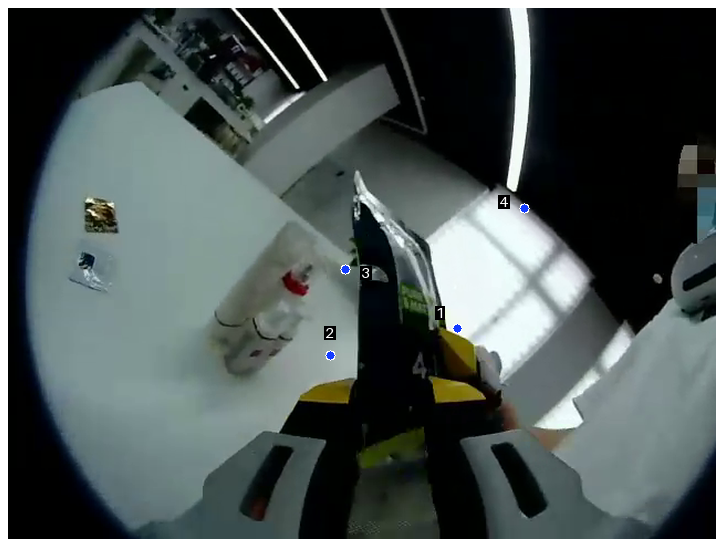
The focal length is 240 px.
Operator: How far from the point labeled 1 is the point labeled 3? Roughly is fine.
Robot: I'd say 1.4 m.
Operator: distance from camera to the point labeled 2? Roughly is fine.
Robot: That's 0.5 m.
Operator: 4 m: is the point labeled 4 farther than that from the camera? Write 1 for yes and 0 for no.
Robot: 0
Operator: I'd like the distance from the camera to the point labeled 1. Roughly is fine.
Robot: About 2.2 m from the camera.
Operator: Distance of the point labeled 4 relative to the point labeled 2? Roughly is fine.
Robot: About 2.7 m, straight-line.
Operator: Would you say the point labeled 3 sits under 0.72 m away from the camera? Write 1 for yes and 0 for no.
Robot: 0
